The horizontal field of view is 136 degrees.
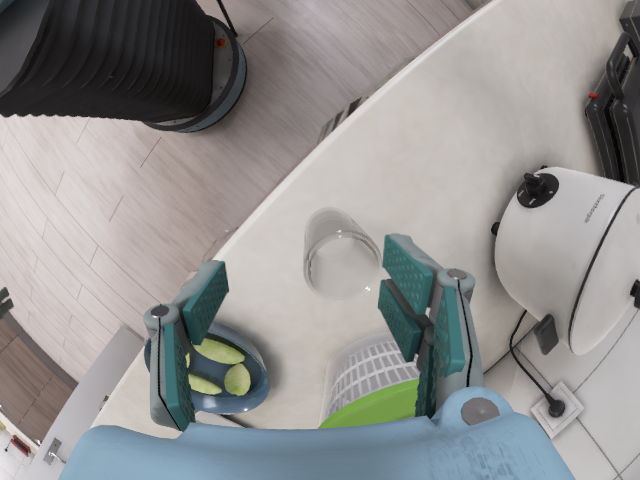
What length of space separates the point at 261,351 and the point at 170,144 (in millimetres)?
1116

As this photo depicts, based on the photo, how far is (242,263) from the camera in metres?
0.35

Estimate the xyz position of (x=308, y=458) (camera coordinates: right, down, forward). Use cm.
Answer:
(-0.2, 3.1, 2.9)

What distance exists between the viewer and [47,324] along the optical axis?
136.6 centimetres

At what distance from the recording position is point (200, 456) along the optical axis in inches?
1.06

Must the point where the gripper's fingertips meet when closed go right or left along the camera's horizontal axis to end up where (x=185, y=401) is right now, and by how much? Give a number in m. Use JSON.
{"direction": "left", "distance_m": 0.030}

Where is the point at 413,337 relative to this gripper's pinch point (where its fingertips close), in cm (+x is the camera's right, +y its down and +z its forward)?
(4.6, 1.7, -2.8)

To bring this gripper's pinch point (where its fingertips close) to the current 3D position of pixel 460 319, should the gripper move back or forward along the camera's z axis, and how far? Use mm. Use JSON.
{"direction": "back", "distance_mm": 64}

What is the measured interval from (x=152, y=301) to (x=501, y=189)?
1.68 metres

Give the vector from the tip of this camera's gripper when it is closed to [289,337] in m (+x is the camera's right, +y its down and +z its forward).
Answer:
(-0.040, 0.128, 0.266)

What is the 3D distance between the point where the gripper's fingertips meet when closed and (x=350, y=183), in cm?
22.0

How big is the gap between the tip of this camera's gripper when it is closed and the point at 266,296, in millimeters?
254

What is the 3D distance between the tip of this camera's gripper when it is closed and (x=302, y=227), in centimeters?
21.3

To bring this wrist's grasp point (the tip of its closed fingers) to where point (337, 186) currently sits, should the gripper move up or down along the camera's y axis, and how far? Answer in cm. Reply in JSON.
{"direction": "up", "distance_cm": 8.8}

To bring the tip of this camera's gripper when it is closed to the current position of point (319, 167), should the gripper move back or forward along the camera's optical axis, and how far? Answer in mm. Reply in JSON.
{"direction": "forward", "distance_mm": 185}

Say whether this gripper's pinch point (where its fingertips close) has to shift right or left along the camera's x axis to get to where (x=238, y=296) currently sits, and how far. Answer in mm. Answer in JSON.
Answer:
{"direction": "left", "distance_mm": 108}

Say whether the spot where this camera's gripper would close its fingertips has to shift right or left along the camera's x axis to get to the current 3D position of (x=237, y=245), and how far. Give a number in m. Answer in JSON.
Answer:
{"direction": "left", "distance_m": 0.100}

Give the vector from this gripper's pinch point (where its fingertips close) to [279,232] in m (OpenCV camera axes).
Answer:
(-0.044, -0.032, 0.208)

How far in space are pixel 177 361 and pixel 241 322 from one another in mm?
333

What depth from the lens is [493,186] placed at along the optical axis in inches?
13.32
